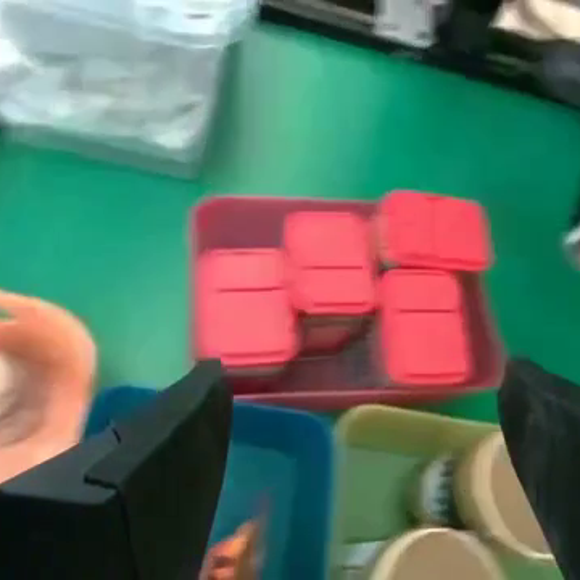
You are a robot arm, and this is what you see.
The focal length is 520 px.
Right now, the red tray at 218,223 is twenty-three centimetres from the gripper tips.
